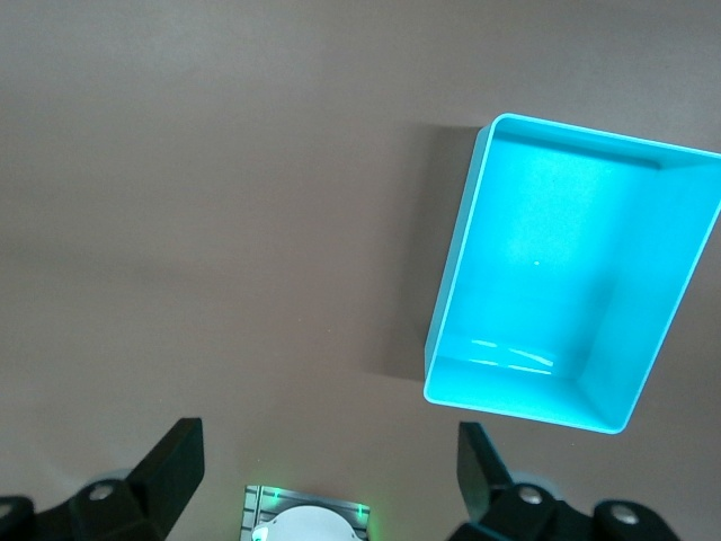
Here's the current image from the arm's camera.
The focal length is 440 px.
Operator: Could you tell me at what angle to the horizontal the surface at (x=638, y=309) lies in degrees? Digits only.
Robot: 89
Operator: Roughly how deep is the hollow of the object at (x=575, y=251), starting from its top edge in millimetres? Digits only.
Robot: 102
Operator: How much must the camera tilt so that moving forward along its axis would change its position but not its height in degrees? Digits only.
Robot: 73
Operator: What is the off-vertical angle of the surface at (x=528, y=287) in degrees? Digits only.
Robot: 90
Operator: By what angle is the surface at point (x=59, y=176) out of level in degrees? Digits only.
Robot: 0
